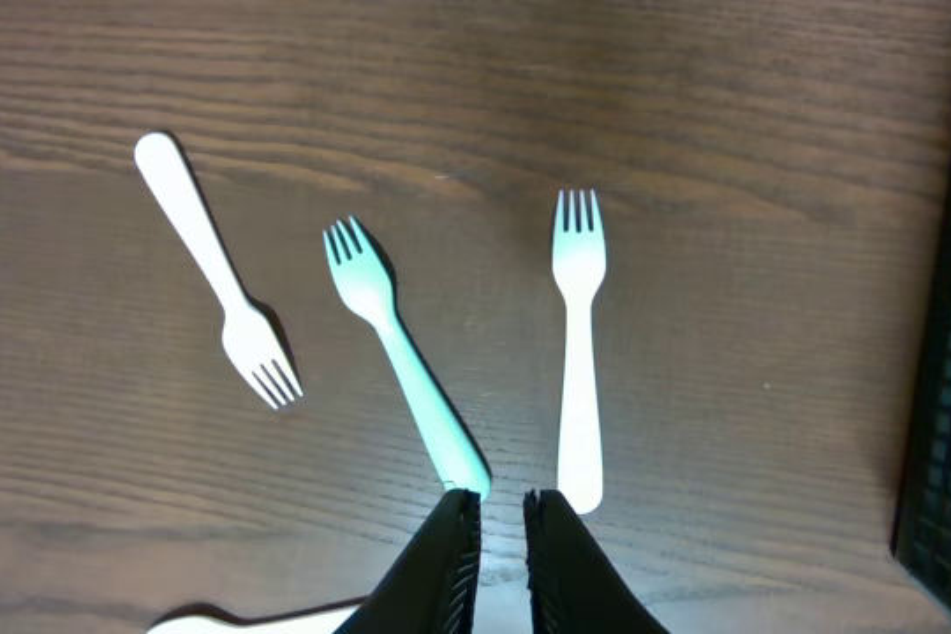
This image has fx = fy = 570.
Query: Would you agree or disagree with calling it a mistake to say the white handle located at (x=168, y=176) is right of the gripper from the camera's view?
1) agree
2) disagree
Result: 1
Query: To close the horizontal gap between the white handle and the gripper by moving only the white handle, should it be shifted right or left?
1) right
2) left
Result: 1
